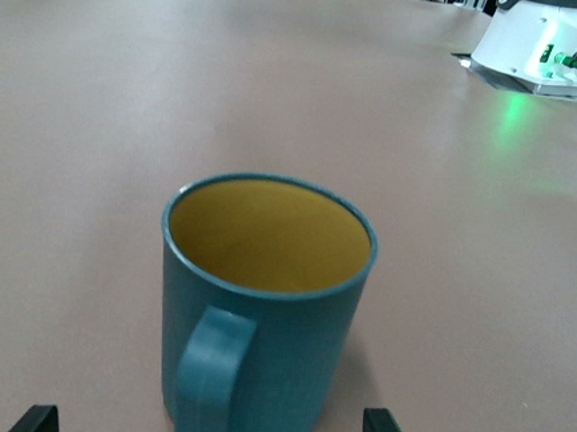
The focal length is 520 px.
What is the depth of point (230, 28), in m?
0.849
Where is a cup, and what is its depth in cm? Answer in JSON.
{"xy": [269, 255], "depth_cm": 24.4}
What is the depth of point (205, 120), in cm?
50.9
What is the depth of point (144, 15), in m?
0.853
